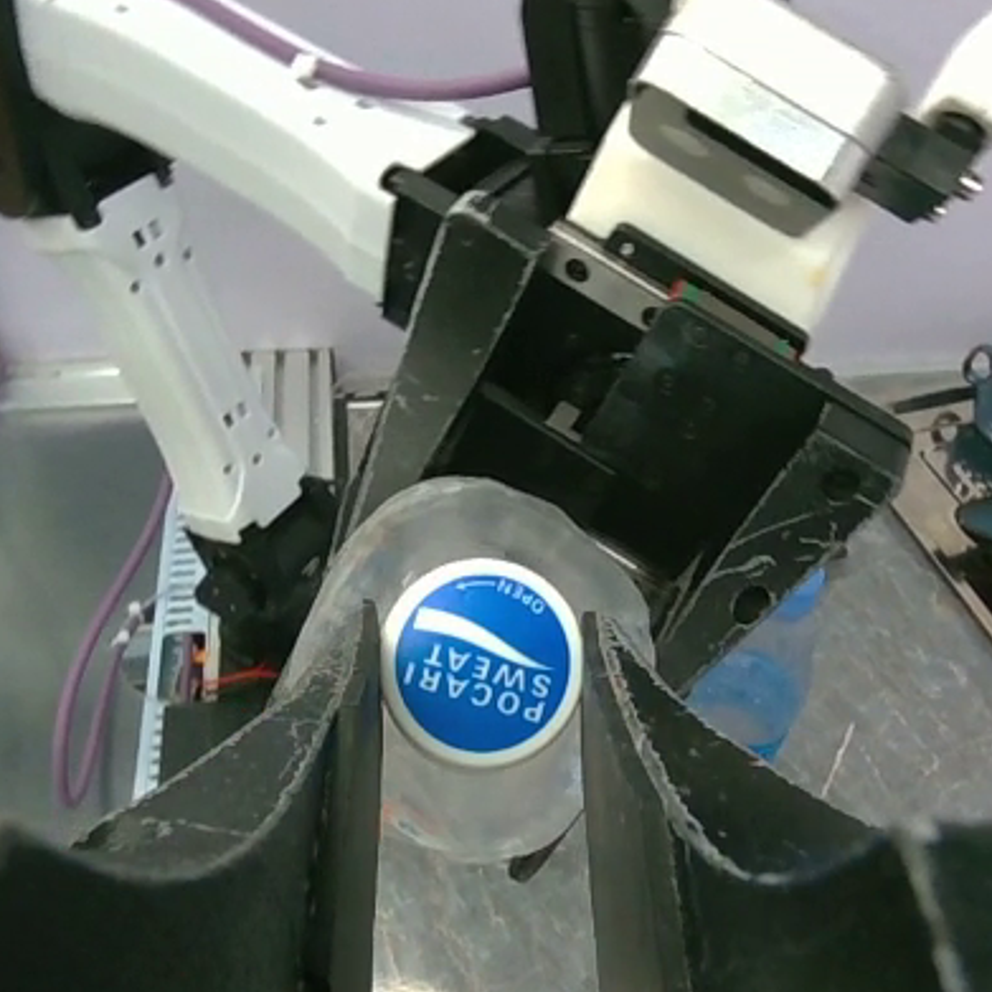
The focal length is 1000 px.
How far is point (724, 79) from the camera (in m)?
0.167
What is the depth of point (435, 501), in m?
0.191
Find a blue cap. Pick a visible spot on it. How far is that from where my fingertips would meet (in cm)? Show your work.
Where the fingertips would meet: at (487, 645), depth: about 14.9 cm
Blue cap: at (480, 638), depth: about 13.6 cm
Ahead = object depth - fingertip depth = 13.6 - 14.9 = -1.3 cm
Right of the fingertips: about -0.1 cm
Down from the fingertips: about -0.3 cm
Distance = sqrt(ahead^2 + right^2 + down^2) = sqrt((-1.3)^2 + (-0.1)^2 + (-0.3)^2) = 1.3 cm
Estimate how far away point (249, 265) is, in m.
0.824
